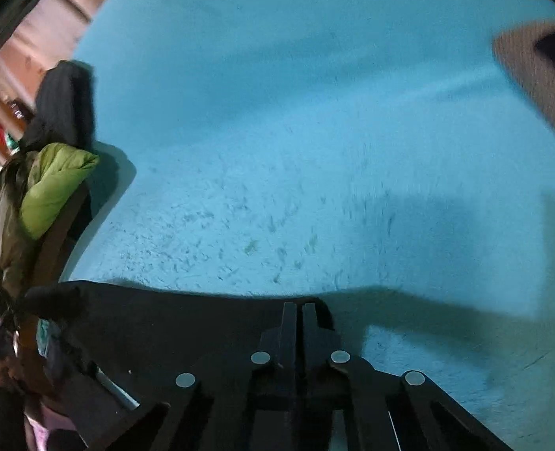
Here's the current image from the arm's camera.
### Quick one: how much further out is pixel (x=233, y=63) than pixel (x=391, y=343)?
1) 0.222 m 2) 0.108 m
1

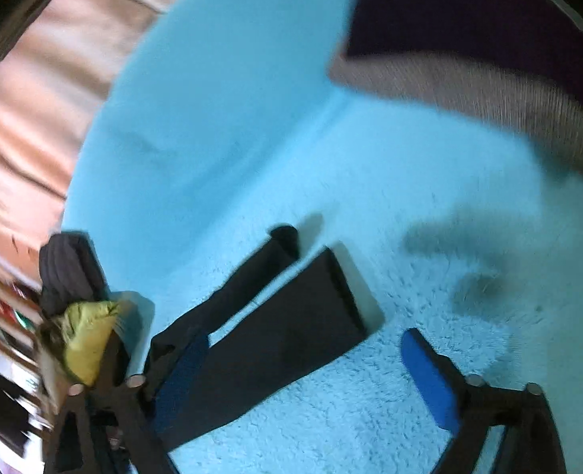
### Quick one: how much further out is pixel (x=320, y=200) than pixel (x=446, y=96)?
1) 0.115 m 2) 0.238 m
1

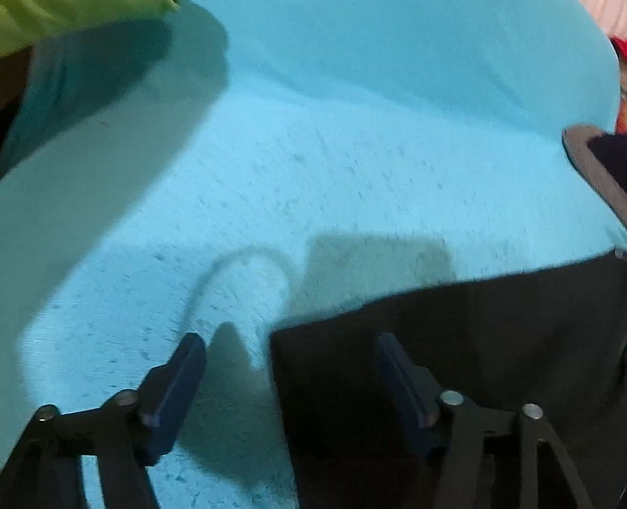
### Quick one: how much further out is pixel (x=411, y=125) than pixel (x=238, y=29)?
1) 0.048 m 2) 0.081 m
2

